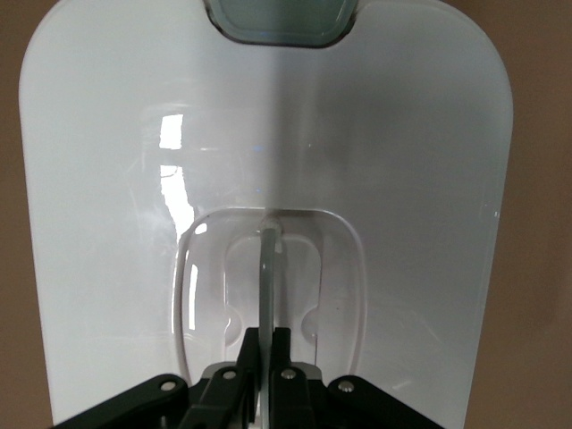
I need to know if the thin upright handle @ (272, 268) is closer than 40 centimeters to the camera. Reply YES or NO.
YES
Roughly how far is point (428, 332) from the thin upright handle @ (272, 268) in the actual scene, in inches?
My estimate is 4.3 inches.
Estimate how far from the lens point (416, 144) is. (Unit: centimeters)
Close to 17.9 centimeters.
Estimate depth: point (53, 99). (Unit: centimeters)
Maybe 15.6 centimeters.
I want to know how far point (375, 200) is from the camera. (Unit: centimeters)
Point (375, 200) sits about 18.0 centimeters away.
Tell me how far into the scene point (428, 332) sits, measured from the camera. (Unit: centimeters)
Estimated at 20.3 centimeters.
